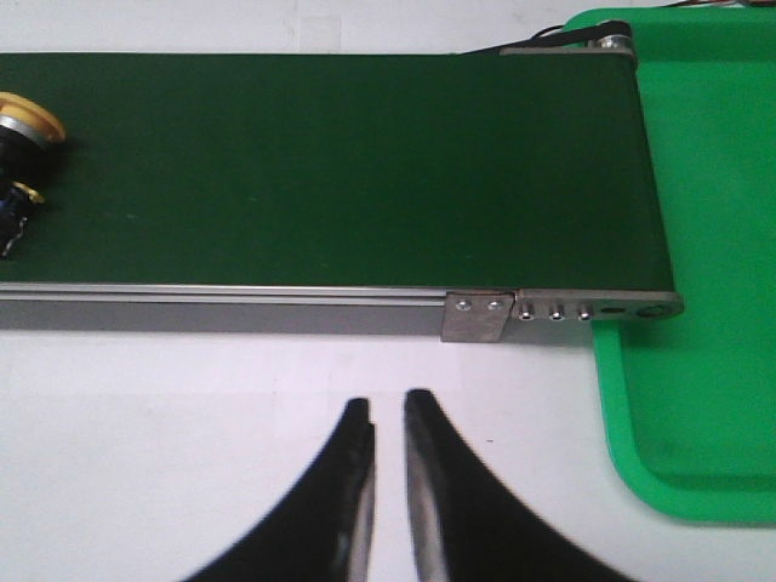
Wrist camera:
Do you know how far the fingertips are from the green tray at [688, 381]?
It's 275 mm.

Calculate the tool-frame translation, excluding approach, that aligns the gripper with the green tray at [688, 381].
It's 164 mm right and 101 mm down in the gripper's frame.

